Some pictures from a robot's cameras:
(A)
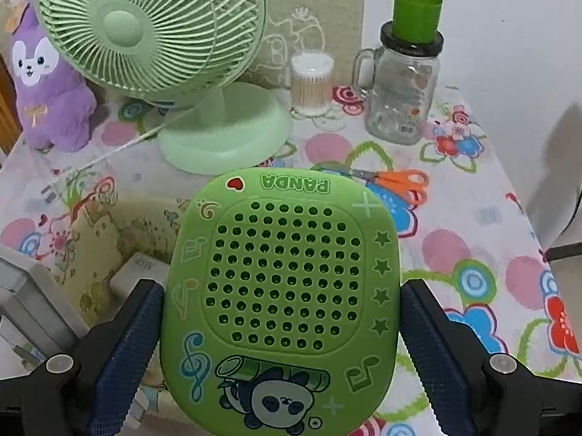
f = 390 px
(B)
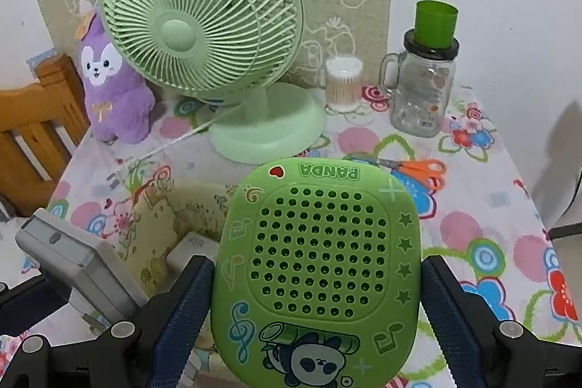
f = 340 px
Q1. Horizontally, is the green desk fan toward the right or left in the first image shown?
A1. left

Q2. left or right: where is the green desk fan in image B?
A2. left

